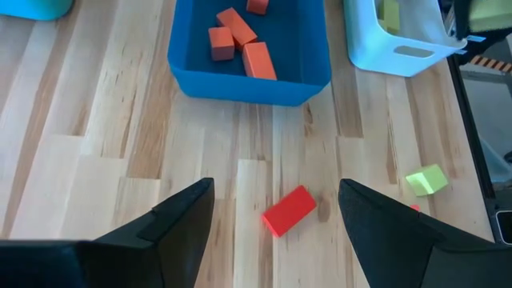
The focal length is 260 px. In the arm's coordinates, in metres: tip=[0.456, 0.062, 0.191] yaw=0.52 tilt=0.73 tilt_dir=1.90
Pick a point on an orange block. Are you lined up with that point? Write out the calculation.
Orange block: at (258, 65)
Spot straight below the gripper: (237, 224)
Gap right in the image: about 0.019 m
Gap up in the image: about 0.196 m
Image right, in the arm's axes = (cos(yaw), sin(yaw)) = (cos(0.52), sin(0.52)) = (0.868, 0.497)
Image up, in the arm's axes = (-sin(yaw), cos(yaw)) = (-0.497, 0.868)
Move = gap right * image right + gap up * image up = 0.019 * (0.868, 0.497) + 0.196 * (-0.497, 0.868) = (-0.081, 0.180) m
Goal = tip + move = (0.456, 0.062) + (-0.081, 0.180) = (0.375, 0.242) m
Distance to move = sqrt((-0.081)^2 + 0.180^2) = 0.197 m
Lined up (within 0.02 m)? 0.197 >= 0.02, so no
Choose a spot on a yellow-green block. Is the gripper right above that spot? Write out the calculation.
Yellow-green block: at (427, 181)
Spot straight below the gripper: (237, 224)
Gap right in the image: about 0.241 m
Gap up in the image: about 0.055 m
Image right, in the arm's axes = (cos(yaw), sin(yaw)) = (cos(0.52), sin(0.52)) = (0.868, 0.497)
Image up, in the arm's axes = (-sin(yaw), cos(yaw)) = (-0.497, 0.868)
Move = gap right * image right + gap up * image up = 0.241 * (0.868, 0.497) + 0.055 * (-0.497, 0.868) = (0.182, 0.168) m
Goal = tip + move = (0.456, 0.062) + (0.182, 0.168) = (0.638, 0.230) m
Distance to move = sqrt(0.182^2 + 0.168^2) = 0.248 m
Lined up (within 0.02 m)? 0.248 >= 0.02, so no
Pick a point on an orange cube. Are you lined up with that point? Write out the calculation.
Orange cube: at (221, 36)
Spot straight below the gripper: (237, 224)
Gap right in the image: about -0.032 m
Gap up in the image: about 0.232 m
Image right, in the arm's axes = (cos(yaw), sin(yaw)) = (cos(0.52), sin(0.52)) = (0.868, 0.497)
Image up, in the arm's axes = (-sin(yaw), cos(yaw)) = (-0.497, 0.868)
Move = gap right * image right + gap up * image up = -0.032 * (0.868, 0.497) + 0.232 * (-0.497, 0.868) = (-0.143, 0.185) m
Goal = tip + move = (0.456, 0.062) + (-0.143, 0.185) = (0.313, 0.247) m
Distance to move = sqrt((-0.143)^2 + 0.185^2) = 0.234 m
Lined up (within 0.02 m)? 0.234 >= 0.02, so no
